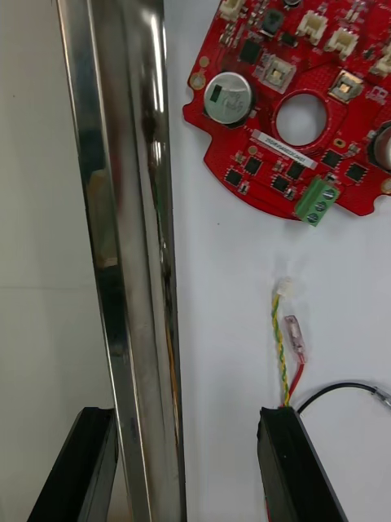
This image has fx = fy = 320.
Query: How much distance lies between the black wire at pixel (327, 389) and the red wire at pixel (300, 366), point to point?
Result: 1.9 cm
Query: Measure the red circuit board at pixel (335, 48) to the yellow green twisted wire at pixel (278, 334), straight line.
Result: 11.4 cm
